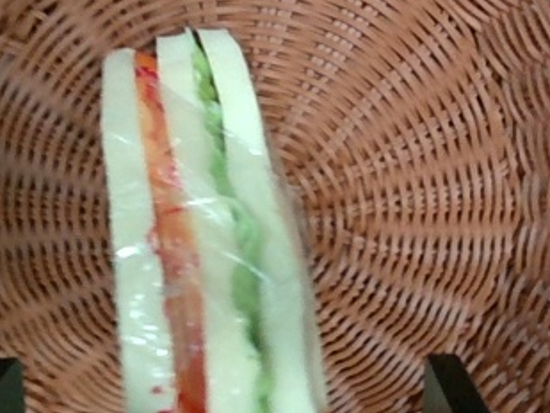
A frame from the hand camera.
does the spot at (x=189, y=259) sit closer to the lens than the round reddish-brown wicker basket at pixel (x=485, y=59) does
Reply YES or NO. YES
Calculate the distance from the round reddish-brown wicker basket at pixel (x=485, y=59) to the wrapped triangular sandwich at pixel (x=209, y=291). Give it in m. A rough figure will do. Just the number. 0.14
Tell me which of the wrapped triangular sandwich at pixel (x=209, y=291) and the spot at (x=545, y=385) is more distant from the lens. spot at (x=545, y=385)
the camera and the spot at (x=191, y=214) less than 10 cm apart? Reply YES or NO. NO
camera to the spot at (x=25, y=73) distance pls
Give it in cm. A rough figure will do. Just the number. 25
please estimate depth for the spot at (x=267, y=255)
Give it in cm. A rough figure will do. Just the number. 19
